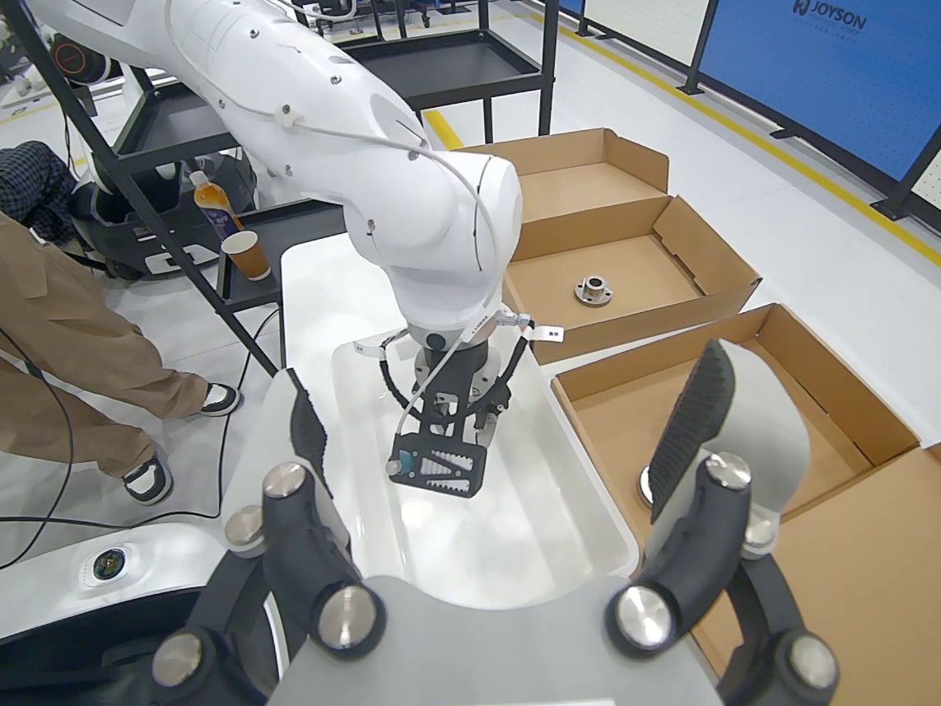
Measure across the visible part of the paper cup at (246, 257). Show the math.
Physical size ≈ 10.9 cm
Edge pixels: (236, 233), (255, 280)
Size in pixels = sqrt((255 - 236)^2 + (280 - 233)^2) = 51 px
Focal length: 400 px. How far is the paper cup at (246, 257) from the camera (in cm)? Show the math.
Depth = focal length * physical size / size in pixels = 400 * 10.9 / 51 = 85.5 cm
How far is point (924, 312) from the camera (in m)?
1.305
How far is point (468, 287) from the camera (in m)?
0.278
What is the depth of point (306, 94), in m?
0.225
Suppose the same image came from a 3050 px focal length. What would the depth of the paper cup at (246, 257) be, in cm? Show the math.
Depth = focal length * physical size / size in pixels = 3050 * 10.9 / 51 = 651.9 cm
